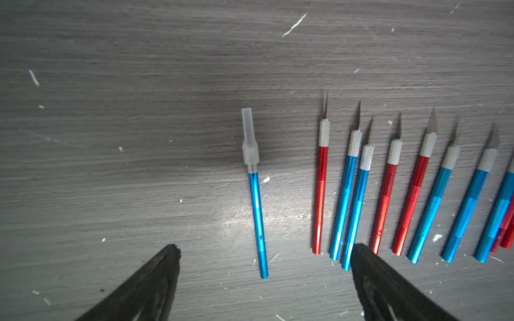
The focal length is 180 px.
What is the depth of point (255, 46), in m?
0.133
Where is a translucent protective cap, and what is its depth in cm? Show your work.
Position in the image: (250, 148)
Edge pixels: (245, 108), (252, 164)
Span in the image = √((252 − 245)² + (164 − 108)²) = 56 px
Actual span ≈ 4.0 cm
Depth = focal length × actual span / span in the image = 180 × 4.0 / 56 = 12.9 cm
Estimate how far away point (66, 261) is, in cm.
13.8
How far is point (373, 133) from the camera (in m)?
0.157
